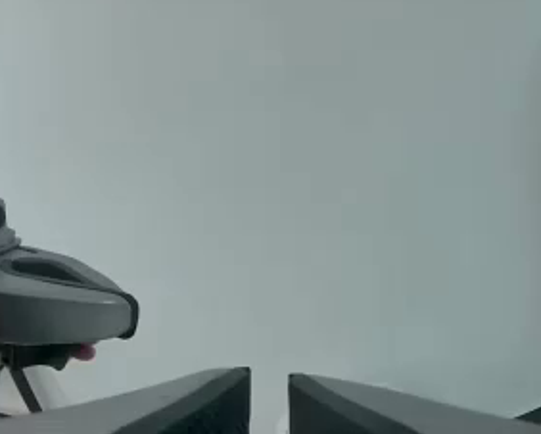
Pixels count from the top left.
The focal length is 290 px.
Quick sanity check: the surface at x=340, y=123 more than 100 cm out from the camera?
A. Yes B. No
B. No
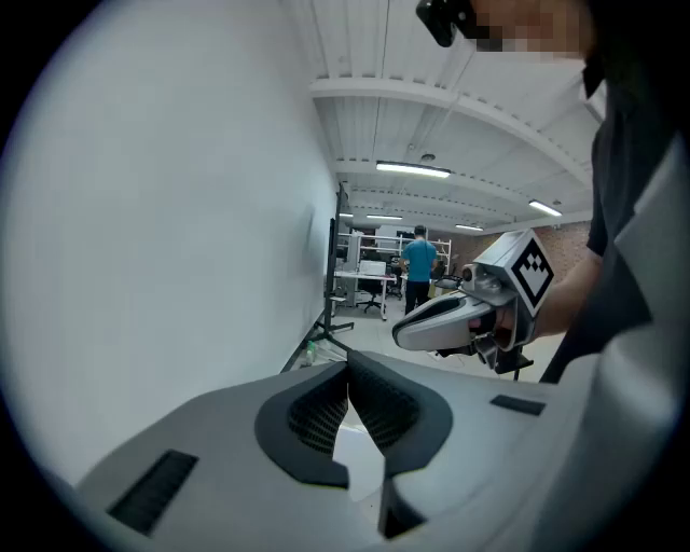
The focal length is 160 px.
Quick sanity check: the surface at x=312, y=177 more than 83 cm out from the camera?
A. No B. Yes
B. Yes
